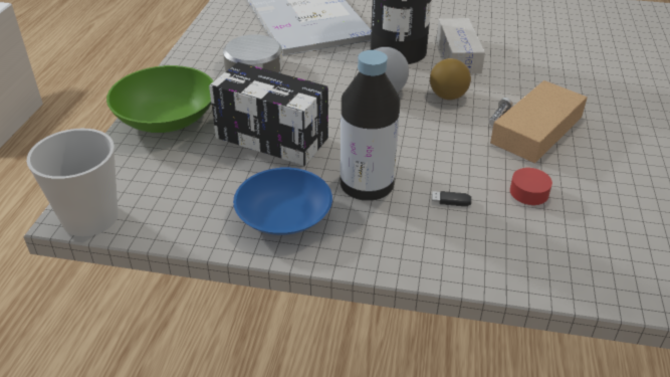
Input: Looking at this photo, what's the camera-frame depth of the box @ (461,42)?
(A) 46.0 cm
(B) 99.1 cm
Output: B
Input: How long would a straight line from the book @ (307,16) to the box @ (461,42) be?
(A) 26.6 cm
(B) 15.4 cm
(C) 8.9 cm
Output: A
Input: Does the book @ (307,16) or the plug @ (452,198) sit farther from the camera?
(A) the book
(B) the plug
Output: A
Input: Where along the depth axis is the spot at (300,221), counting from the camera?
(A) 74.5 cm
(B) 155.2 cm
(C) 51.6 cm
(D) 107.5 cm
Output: A
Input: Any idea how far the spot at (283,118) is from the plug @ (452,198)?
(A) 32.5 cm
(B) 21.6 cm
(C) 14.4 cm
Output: B
